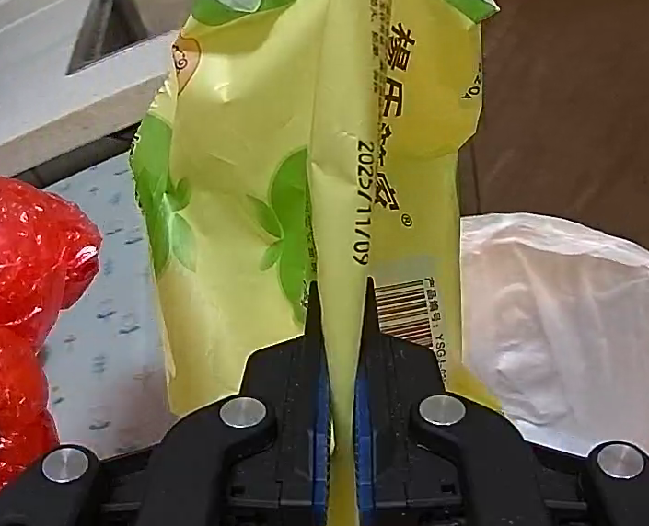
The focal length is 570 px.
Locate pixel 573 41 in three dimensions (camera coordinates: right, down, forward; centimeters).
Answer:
(32.7, -27.9, 65.4)

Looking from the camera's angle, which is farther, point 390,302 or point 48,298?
point 48,298

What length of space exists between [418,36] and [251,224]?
0.067 meters

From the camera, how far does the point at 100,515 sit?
0.237 ft

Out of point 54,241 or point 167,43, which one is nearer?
point 54,241

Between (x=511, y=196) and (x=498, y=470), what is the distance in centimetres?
78.5

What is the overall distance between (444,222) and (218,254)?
61 millimetres

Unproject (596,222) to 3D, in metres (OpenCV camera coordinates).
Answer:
(0.472, -0.056, 0.918)

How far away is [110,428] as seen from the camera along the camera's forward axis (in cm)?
33.2

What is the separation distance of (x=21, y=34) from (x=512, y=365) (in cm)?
91.7

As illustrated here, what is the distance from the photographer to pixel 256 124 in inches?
5.46

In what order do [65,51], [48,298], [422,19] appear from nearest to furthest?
[422,19]
[48,298]
[65,51]

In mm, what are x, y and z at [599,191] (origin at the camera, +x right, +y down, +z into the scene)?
(458, -105, 870)

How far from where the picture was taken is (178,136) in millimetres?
151

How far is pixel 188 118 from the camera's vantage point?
0.147 m

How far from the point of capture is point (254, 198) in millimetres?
150

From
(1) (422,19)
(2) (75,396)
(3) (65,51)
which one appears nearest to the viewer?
(1) (422,19)

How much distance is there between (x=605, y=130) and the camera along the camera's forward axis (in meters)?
0.779

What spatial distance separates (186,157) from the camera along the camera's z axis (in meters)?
0.153

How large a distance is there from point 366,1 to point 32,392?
0.455 ft

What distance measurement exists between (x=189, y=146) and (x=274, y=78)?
34 mm

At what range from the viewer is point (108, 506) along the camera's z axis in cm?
7.3

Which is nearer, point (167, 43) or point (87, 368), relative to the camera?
point (87, 368)
